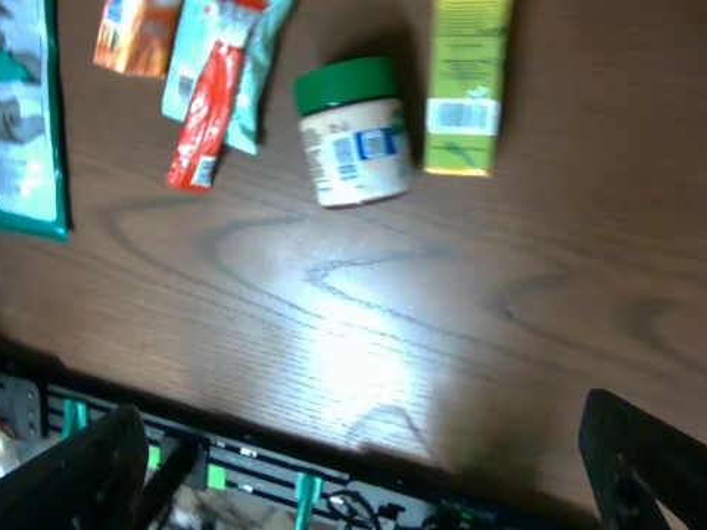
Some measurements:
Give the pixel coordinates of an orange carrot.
Not in view

